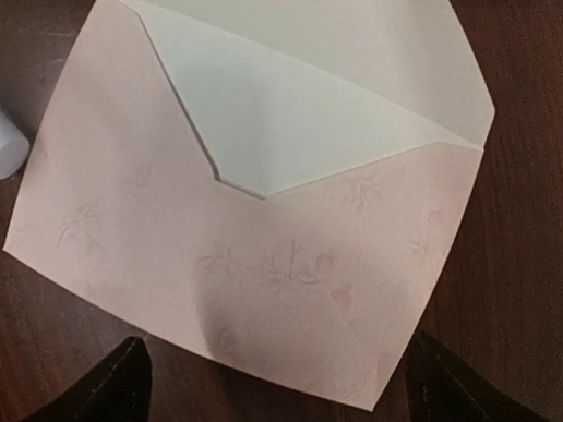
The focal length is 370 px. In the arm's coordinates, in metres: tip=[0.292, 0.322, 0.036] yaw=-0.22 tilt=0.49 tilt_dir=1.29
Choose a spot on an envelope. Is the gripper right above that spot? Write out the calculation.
Envelope: pixel (249, 180)
Where the gripper would land: (275, 323)
Error right in the image ≈ -0.008 m
Error up in the image ≈ 0.050 m
Image right, in the arm's axes = (cos(yaw), sin(yaw)) = (cos(-0.22), sin(-0.22)) = (0.976, -0.218)
Image up, in the arm's axes = (-sin(yaw), cos(yaw)) = (0.218, 0.976)
Move = error right · image right + error up · image up = -0.008 · (0.976, -0.218) + 0.050 · (0.218, 0.976) = (0.003, 0.051) m
New position = tip + move = (0.292, 0.322) + (0.003, 0.051) = (0.295, 0.373) m
Length of the move = √(0.003² + 0.051²) = 0.051 m
Lined up (within 0.02 m)? 0.051 ≥ 0.02, so no
